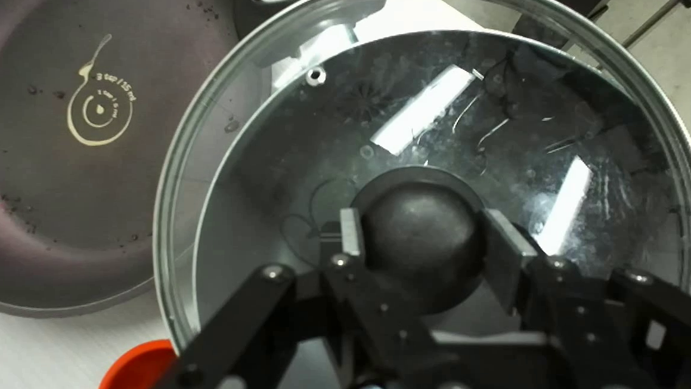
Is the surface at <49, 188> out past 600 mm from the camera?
No
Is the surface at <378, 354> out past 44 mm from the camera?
Yes
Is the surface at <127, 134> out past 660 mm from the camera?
No
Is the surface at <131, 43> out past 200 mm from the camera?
Yes
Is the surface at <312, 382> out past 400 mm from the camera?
No
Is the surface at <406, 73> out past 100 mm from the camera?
Yes
